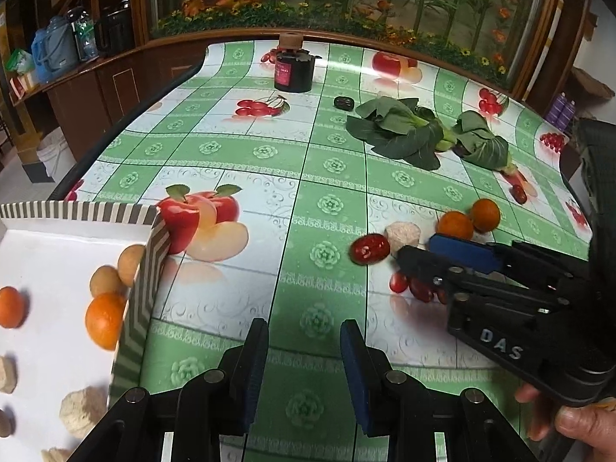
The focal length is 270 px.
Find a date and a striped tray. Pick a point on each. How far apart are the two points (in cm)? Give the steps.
Date: pixel (369, 249), depth ~ 17.1 cm
Striped tray: pixel (134, 311), depth ~ 11.9 cm
Gap in the image plane ~ 13.8 cm
Depth gap = 17.1 - 11.9 = 5.2 cm
Straight-line distance = sqrt(gap in the image plane**2 + depth gap**2) = sqrt(13.8**2 + 5.2**2) = 14.7 cm
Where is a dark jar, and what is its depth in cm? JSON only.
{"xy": [293, 73], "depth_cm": 30.3}
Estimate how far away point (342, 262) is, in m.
0.182
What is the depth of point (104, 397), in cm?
11.0
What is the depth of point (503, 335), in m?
0.078
